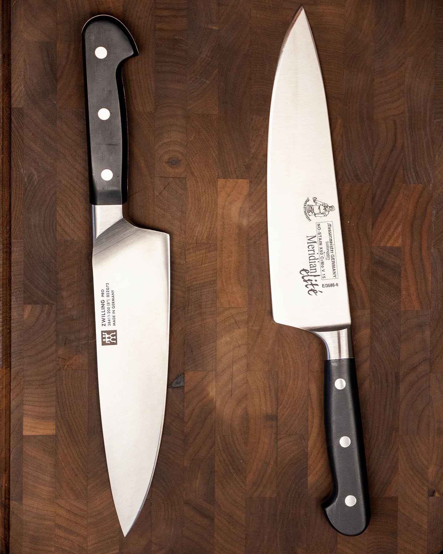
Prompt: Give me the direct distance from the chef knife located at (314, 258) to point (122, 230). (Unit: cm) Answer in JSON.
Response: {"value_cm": 12.3}

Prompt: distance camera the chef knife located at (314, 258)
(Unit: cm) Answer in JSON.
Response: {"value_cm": 37.9}

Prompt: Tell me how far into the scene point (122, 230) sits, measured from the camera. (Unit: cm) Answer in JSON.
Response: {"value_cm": 37.4}

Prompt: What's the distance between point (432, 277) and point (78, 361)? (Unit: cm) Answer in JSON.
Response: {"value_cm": 24.2}

